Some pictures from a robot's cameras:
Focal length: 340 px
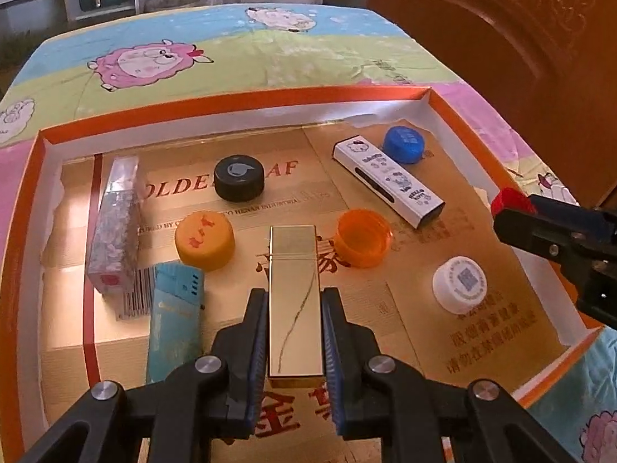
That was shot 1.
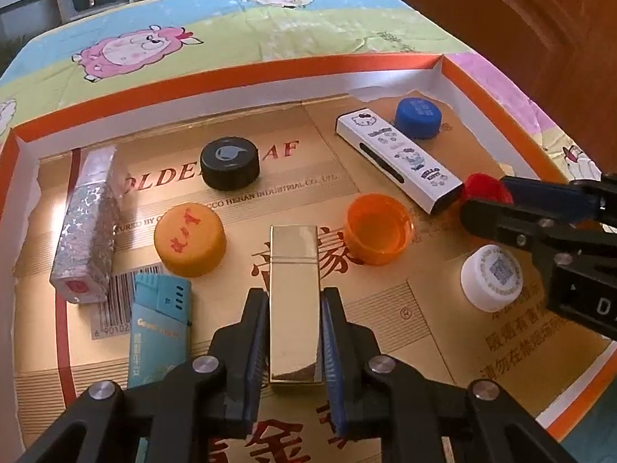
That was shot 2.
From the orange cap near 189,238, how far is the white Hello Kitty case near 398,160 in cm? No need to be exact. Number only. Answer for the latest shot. 11
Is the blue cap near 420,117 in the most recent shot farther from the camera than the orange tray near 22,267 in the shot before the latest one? Yes
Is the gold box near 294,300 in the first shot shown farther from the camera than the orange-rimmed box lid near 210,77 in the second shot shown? No
